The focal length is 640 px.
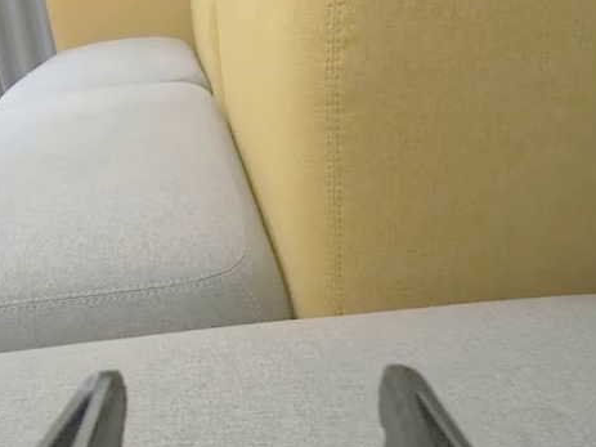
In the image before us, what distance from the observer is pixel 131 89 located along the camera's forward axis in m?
1.441

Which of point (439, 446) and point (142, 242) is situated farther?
point (142, 242)

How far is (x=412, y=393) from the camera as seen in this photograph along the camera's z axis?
99 mm

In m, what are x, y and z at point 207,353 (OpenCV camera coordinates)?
(-0.054, 0.077, 0.370)

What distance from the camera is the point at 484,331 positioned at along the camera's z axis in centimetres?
38.8

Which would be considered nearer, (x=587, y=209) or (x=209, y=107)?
(x=587, y=209)

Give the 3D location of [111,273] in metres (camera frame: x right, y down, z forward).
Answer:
(-0.169, 0.045, 0.567)

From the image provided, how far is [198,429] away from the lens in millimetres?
286

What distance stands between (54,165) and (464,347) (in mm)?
619

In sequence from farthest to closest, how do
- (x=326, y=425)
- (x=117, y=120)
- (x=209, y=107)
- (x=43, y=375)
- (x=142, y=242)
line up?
(x=209, y=107) > (x=117, y=120) > (x=142, y=242) > (x=43, y=375) > (x=326, y=425)

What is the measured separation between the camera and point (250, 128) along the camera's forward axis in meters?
0.850

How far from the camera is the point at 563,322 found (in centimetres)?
40.0

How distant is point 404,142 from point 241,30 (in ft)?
1.474

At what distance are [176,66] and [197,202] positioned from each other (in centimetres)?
126.0

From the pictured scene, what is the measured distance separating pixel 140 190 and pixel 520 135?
1.330 ft

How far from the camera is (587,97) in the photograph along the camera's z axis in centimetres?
50.3

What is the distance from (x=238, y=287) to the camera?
594mm

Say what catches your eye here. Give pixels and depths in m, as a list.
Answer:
- yellow backrest [448, 56]: 0.478 m
